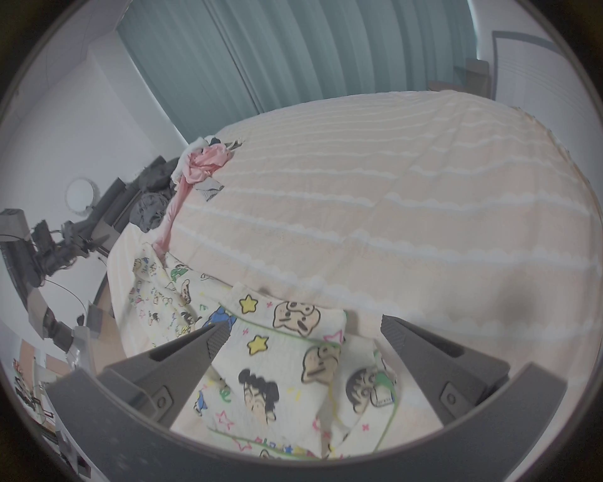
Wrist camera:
Depth of the spot at (433, 185) from the viewer?
roughly 20.2 cm
the depth at the spot at (419, 127)?
roughly 30.4 cm
Depth of the spot at (219, 132) from the viewer?
roughly 114.8 cm
Compute the depth difference, the spot at (205, 115) minus the spot at (170, 299).
roughly 119.3 cm
The spot at (337, 216) — depth?
roughly 24.9 cm
